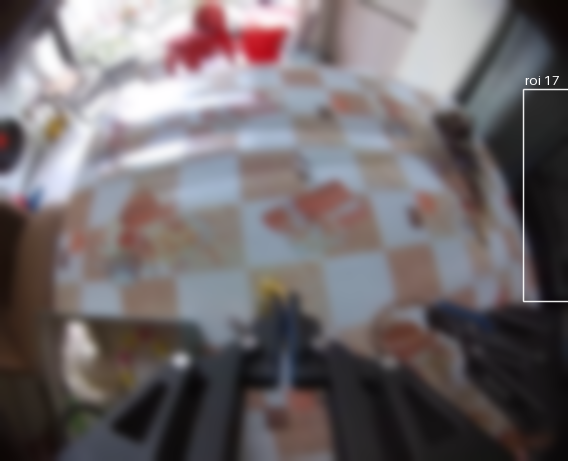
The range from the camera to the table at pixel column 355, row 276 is 7.6 inches.
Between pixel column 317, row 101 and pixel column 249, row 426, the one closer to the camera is pixel column 249, row 426.
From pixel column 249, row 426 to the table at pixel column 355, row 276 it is 6.8 inches.
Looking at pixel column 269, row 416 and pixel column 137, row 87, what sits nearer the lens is pixel column 269, row 416.
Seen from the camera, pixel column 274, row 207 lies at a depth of 8.2 inches.
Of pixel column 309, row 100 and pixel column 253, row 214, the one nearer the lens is pixel column 253, row 214.
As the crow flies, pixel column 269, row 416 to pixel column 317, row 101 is 14.9 inches.
